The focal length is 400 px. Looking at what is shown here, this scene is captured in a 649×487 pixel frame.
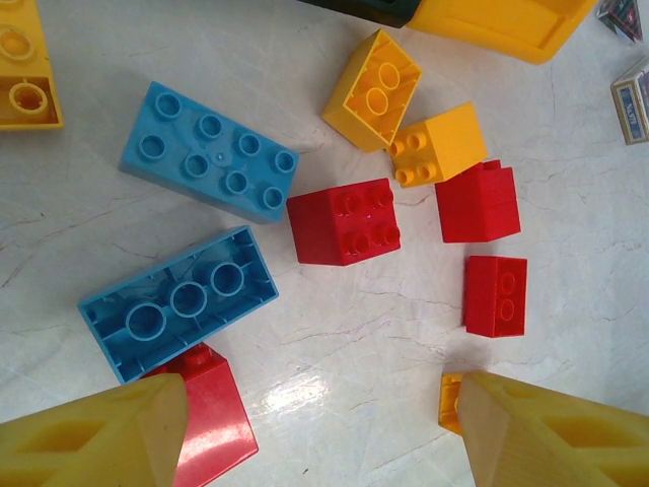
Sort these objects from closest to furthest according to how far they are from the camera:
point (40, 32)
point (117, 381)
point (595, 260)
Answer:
1. point (40, 32)
2. point (117, 381)
3. point (595, 260)

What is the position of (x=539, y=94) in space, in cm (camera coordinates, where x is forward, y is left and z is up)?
(29.8, -16.7, 11.3)

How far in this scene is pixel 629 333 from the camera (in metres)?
0.370

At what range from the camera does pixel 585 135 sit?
1.091 ft

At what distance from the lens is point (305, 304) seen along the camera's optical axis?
19.4cm

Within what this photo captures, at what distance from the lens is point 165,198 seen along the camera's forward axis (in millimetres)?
161

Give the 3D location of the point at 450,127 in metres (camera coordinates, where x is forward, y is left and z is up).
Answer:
(0.202, -0.067, 0.060)

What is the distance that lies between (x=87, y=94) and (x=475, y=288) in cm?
22.3

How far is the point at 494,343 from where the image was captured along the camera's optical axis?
0.268m

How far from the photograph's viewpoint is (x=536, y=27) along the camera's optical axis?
228 mm

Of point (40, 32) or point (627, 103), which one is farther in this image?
point (627, 103)

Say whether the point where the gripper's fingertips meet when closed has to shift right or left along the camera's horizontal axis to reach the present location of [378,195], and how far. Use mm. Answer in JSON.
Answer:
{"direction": "right", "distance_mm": 24}

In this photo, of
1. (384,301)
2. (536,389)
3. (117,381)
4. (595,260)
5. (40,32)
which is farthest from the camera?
(595,260)

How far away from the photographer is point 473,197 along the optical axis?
21.9cm

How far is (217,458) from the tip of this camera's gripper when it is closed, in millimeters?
71

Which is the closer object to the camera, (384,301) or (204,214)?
(204,214)

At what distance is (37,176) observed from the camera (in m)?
0.139

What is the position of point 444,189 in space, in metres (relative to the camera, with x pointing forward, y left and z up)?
(0.234, -0.074, 0.033)

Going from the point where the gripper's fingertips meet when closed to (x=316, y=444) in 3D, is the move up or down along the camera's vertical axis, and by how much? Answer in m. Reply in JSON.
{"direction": "down", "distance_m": 0.064}

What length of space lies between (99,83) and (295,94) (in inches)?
3.32

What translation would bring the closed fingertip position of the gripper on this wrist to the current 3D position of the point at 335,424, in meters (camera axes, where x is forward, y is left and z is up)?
(0.109, -0.008, -0.056)

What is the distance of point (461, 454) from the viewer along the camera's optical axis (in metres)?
0.250

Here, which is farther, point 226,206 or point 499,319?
point 499,319

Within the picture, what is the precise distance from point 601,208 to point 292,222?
1.002 feet

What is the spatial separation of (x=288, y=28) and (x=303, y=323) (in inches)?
5.59

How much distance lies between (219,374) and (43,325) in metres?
0.065

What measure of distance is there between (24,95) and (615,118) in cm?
43.9
